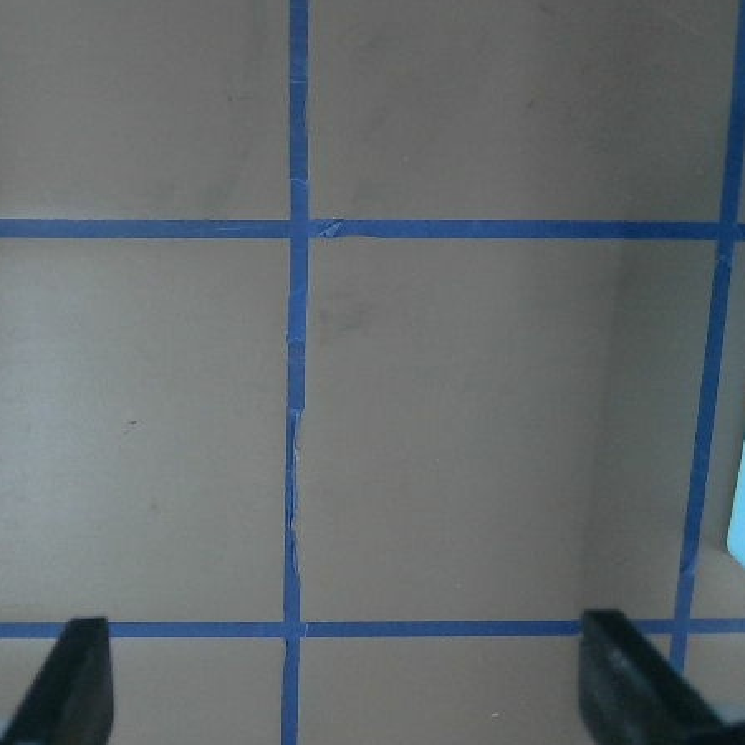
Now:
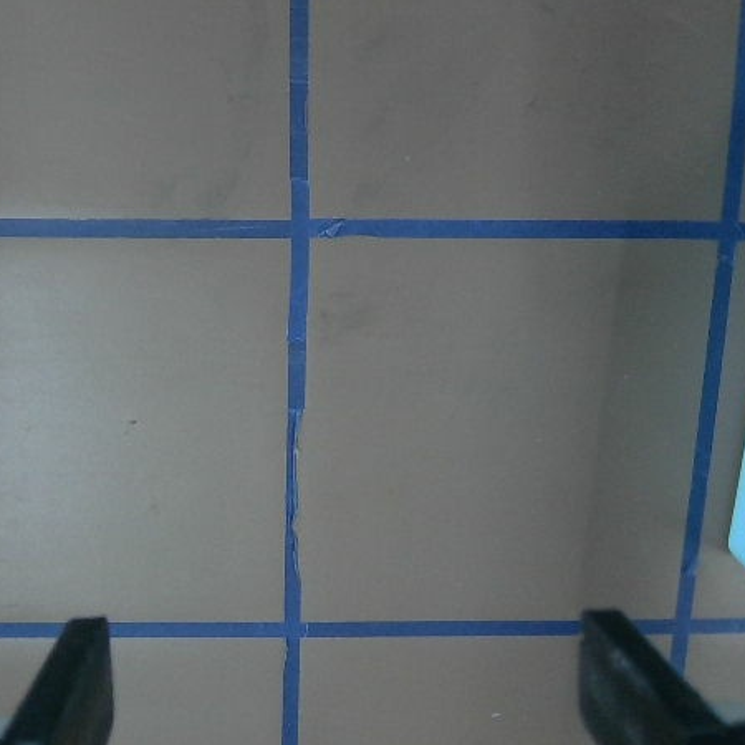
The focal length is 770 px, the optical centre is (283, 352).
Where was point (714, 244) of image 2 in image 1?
[713, 244]
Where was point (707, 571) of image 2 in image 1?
[706, 572]
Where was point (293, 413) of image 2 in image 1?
[293, 413]
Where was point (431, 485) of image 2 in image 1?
[430, 486]
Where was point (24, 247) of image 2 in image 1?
[23, 247]
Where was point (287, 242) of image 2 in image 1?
[286, 242]
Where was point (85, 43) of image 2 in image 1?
[85, 44]
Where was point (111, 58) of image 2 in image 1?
[111, 59]
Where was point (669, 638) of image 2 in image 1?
[669, 638]
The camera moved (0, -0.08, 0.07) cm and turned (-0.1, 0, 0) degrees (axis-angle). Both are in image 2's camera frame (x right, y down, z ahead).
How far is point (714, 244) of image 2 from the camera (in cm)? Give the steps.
In image 1: (713, 244)
Lens distortion: small
Without the rotation = (713, 244) rotated by (0.1, 0, 0) degrees = (713, 243)
Parallax in x = 713 - 714 = -1 px, too small to triangulate
Depth ≈ 42.5 cm
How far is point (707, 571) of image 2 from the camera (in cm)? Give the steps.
In image 1: (706, 572)
Lens distortion: small
Without the rotation = (706, 572) rotated by (0.1, 0, 0) degrees = (706, 571)
Parallax in x = 706 - 707 = -1 px, too small to triangulate
Depth ≈ 46.3 cm
